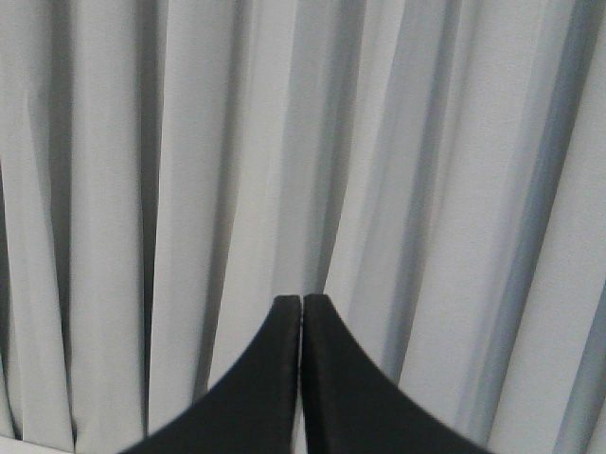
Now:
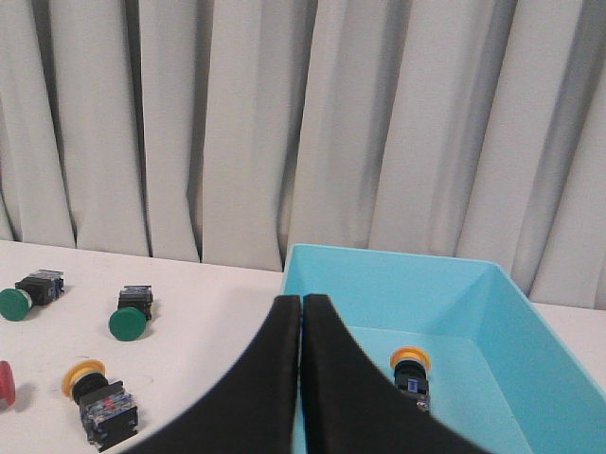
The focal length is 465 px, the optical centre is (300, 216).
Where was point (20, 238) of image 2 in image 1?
[20, 435]
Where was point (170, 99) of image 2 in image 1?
[179, 336]
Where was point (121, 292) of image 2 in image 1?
out of view
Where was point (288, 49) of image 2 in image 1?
hidden
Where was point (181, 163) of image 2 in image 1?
[184, 391]
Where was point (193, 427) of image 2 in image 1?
on the gripper
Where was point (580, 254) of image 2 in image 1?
out of view
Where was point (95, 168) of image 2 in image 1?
[99, 385]
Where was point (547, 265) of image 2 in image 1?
out of view
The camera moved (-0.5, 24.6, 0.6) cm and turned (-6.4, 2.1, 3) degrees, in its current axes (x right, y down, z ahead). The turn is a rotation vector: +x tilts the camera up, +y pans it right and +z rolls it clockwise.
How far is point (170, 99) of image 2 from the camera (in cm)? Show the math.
In image 1: (179, 336)
Lens distortion: small
Without the rotation = (179, 336) rotated by (6.4, -2.1, -3) degrees = (169, 289)
Shift in y = 289 - 99 = 190 px
Pixels from centre = 289 - 216 = 73 px
Depth = (focal length * move down - pixels from centre * move ahead) / shift = (465 * 24.6 - 73 * 0.6) / 190 = (11439 - 43.8) / 190 = 11395.2 / 190 = 60.0 cm
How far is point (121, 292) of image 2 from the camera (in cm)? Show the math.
In image 1: out of view, so can't triangulate
Estimated depth ≈ 55.9 cm
